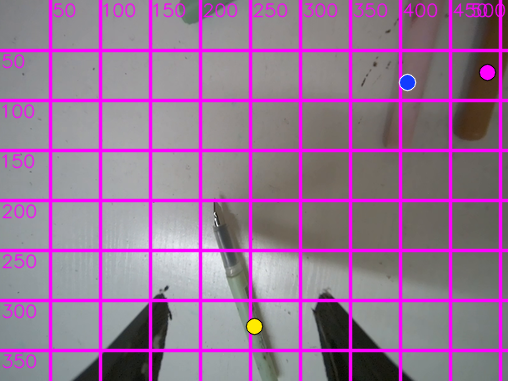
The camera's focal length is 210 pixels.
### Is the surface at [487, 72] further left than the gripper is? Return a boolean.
False

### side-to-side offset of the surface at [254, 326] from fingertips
0.9 cm to the right

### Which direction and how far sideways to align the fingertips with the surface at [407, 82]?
8.9 cm to the right

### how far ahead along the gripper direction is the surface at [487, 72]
5.1 cm

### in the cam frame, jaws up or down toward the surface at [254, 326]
Down

